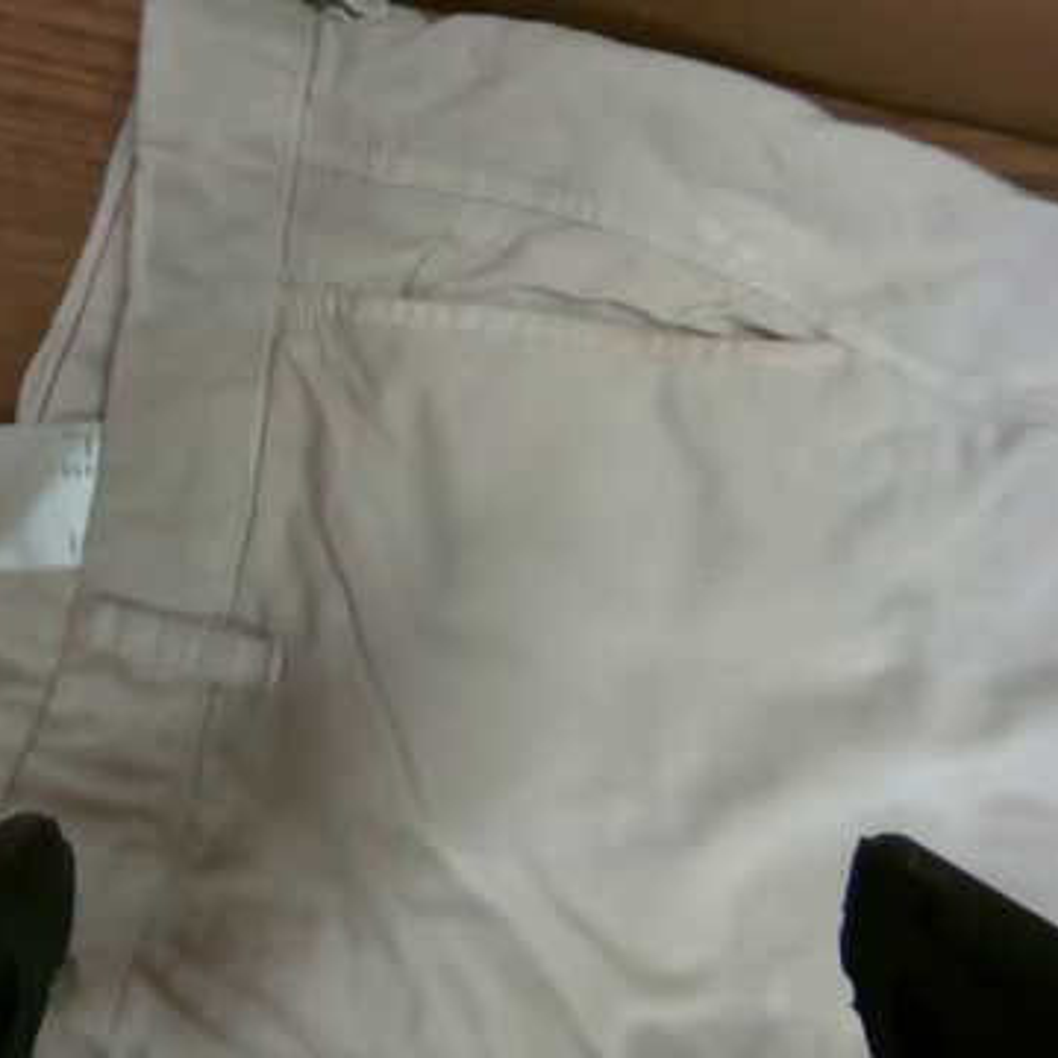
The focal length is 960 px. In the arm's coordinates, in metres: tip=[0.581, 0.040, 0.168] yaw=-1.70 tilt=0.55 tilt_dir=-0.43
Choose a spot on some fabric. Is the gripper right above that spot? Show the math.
Fabric: at (739, 504)
Spot straight below the gripper: (350, 693)
Offset right in the image ≈ 0.113 m
Offset up in the image ≈ 0.054 m
Image right, in the arm's axes = (cos(yaw), sin(yaw)) = (cos(-1.70), sin(-1.70)) = (-0.129, -0.992)
Image up, in the arm's axes = (-sin(yaw), cos(yaw)) = (0.992, -0.129)
Move = offset right · image right + offset up · image up = 0.113 · (-0.129, -0.992) + 0.054 · (0.992, -0.129) = (0.039, -0.119) m
Target = tip + move = (0.581, 0.040) + (0.039, -0.119) = (0.620, -0.079) m
Distance to move = √(0.039² + (-0.119)²) = 0.125 m
Lined up (within 0.02 m)? 0.125 ≥ 0.02, so no
